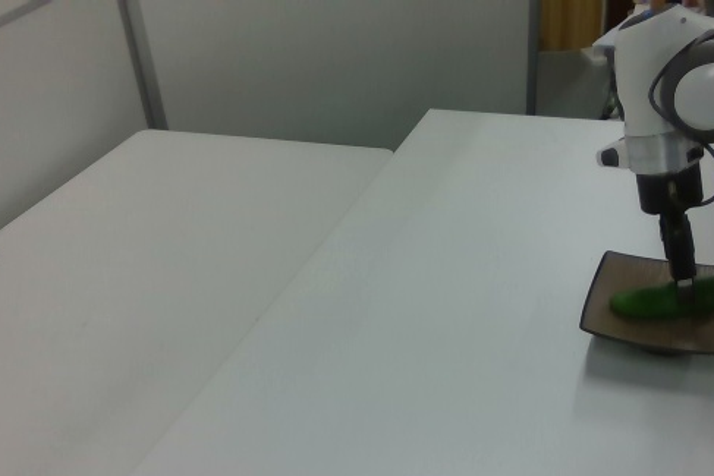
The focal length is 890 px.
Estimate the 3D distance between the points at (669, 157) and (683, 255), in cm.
11.8
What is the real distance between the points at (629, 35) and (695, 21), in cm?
7.1
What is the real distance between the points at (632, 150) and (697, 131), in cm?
14.3
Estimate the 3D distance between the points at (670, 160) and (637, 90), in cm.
9.2
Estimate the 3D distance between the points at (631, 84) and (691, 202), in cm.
16.4
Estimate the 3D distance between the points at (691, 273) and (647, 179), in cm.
12.7
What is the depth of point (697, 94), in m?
0.910
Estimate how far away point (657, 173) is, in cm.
107.5
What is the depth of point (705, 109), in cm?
91.2
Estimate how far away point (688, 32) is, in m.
0.992
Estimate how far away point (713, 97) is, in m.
0.904
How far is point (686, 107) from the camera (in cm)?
92.1
